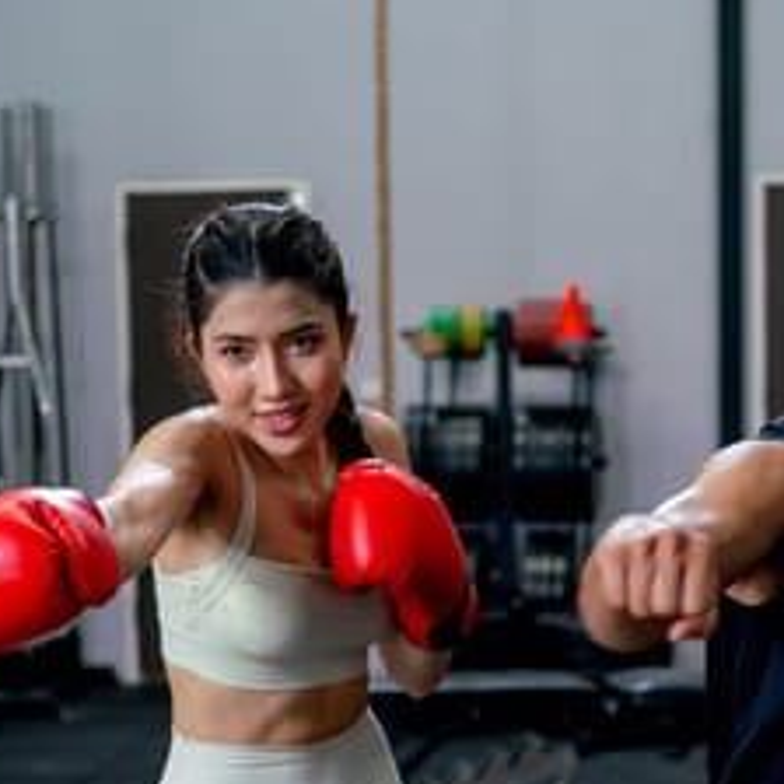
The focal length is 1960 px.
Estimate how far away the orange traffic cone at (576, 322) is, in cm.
751.2
